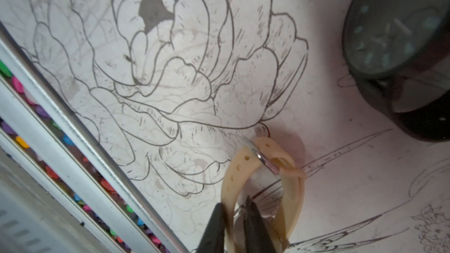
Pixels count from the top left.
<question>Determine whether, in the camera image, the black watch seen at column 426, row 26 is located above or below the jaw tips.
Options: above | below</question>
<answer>above</answer>
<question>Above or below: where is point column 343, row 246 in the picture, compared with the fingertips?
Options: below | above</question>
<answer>below</answer>
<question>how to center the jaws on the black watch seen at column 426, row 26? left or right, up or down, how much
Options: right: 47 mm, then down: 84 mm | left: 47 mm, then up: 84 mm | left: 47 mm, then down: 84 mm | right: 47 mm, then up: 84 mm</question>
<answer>right: 47 mm, then up: 84 mm</answer>
